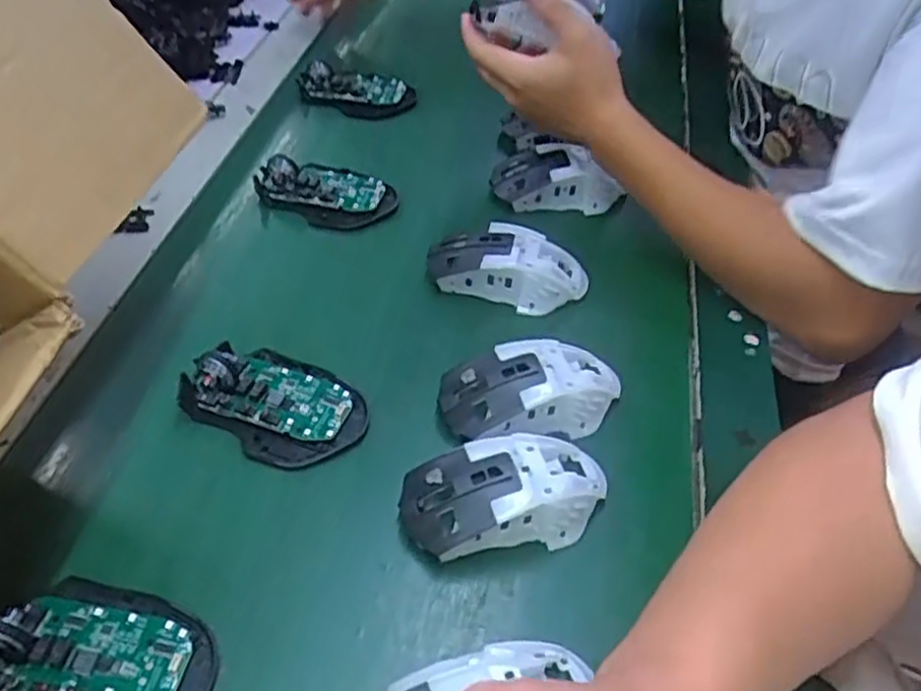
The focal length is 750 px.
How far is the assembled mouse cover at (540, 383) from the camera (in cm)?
46.9
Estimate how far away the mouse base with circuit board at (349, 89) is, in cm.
73.5
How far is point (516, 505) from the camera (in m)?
0.40
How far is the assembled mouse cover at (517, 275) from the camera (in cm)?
54.7
